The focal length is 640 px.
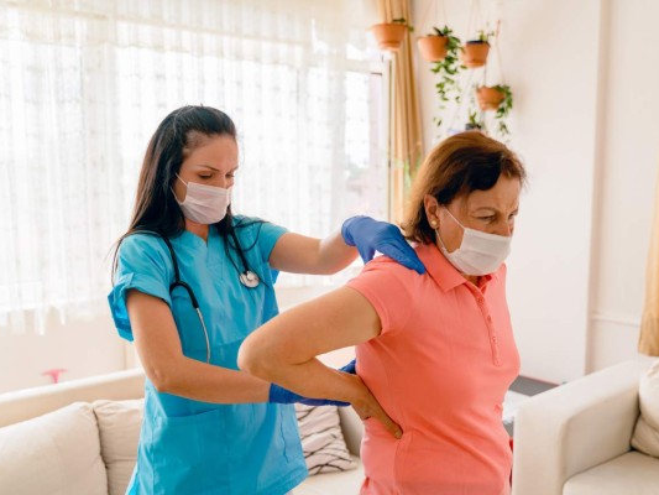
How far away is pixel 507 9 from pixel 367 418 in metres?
2.93

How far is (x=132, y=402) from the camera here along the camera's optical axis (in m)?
2.16

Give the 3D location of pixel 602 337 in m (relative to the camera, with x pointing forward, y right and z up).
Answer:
(3.12, 1.35, -0.44)

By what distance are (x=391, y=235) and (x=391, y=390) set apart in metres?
0.30

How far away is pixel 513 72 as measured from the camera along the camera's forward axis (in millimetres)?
3396

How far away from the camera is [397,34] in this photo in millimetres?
3490

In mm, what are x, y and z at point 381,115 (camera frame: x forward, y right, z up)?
(4112, 337, 853)

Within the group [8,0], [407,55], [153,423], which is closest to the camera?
[153,423]

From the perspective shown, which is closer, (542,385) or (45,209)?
(45,209)

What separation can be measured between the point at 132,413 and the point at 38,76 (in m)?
1.52

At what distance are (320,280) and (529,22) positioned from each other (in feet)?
5.90

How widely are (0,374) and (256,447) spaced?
1.99 metres

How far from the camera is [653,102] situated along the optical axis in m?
2.85

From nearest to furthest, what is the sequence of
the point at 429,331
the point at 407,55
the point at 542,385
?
1. the point at 429,331
2. the point at 542,385
3. the point at 407,55

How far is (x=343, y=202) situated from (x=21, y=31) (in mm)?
1882

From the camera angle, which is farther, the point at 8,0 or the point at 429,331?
the point at 8,0

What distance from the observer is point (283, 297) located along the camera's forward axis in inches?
143

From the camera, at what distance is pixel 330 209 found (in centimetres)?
370

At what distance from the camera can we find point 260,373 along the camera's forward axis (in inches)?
40.1

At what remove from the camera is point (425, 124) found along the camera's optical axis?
4.03 meters

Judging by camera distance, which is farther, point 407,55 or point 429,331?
point 407,55

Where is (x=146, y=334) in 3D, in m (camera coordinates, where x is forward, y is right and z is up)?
(1.15, -0.33, -0.16)

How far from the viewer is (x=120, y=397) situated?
225 centimetres
